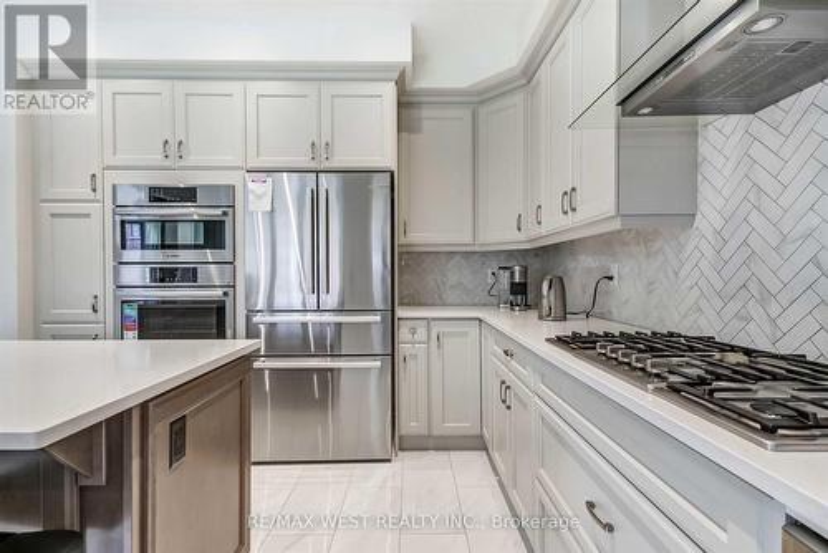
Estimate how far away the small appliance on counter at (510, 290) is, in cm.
339.8
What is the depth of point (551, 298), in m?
2.730
